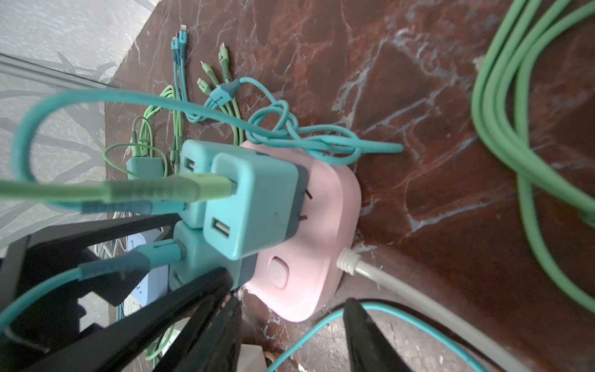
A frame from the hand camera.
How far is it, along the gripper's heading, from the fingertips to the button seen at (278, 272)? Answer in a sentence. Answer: Counting only the direction the gripper points, the button seen at (278, 272) is ahead of the jaw tips by 3 cm.
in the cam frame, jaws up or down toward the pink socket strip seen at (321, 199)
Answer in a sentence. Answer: Aiming the end effector at the pink socket strip seen at (321, 199) requires, in the camera image, a move up.
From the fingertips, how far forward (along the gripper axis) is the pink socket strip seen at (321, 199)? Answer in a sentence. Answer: Looking down the gripper's axis, the fingertips are behind the pink socket strip seen at (321, 199) by 3 cm.
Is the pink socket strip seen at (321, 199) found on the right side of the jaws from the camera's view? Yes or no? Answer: yes
